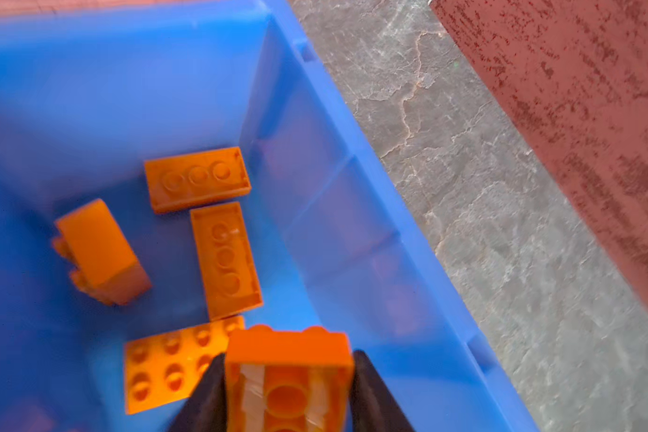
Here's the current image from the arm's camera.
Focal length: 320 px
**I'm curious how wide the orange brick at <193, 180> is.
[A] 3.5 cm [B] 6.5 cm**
A

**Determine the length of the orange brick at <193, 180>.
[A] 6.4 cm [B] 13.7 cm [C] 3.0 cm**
A

